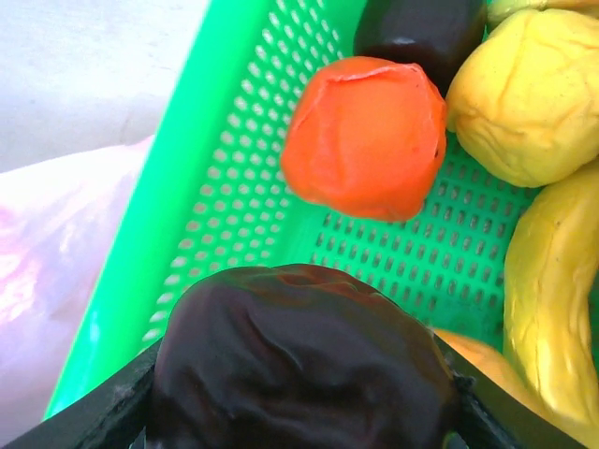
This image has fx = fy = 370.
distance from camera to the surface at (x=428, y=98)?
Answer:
About 13.9 centimetres
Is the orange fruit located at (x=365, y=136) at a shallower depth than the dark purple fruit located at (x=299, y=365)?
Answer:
No
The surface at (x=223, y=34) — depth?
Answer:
About 13.1 centimetres
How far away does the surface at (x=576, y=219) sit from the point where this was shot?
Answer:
About 14.9 centimetres
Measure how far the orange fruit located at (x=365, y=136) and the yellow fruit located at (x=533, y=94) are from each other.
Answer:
About 6.3 centimetres
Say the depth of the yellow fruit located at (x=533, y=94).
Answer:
About 13.5 centimetres
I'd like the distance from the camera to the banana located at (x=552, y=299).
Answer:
About 14.6 centimetres
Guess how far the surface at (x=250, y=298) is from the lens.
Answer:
About 6.9 centimetres
